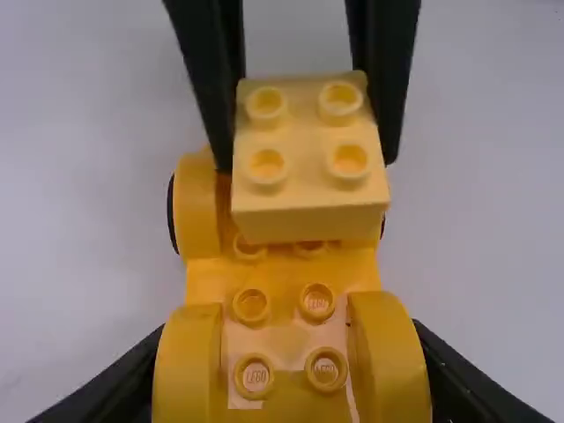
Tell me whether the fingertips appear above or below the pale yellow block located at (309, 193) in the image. In the image, the fingertips are below the pale yellow block located at (309, 193).
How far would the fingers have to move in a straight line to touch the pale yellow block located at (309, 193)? Around 1.8 inches, I'd say.
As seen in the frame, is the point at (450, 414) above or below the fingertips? In the frame, the point at (450, 414) is below the fingertips.
